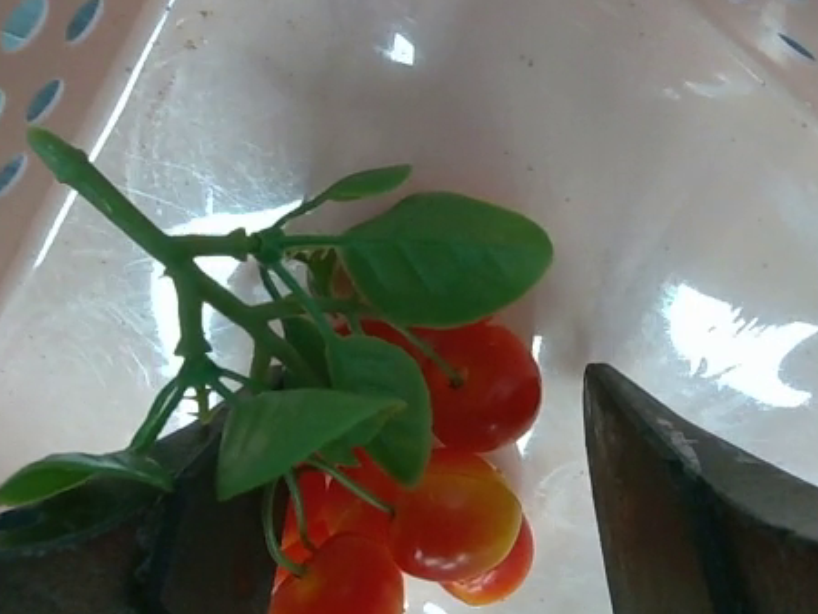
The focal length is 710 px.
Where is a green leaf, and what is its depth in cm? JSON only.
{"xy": [440, 260], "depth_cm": 11.7}
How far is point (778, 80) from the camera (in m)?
0.127
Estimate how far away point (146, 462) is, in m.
0.091
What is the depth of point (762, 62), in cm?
12.4
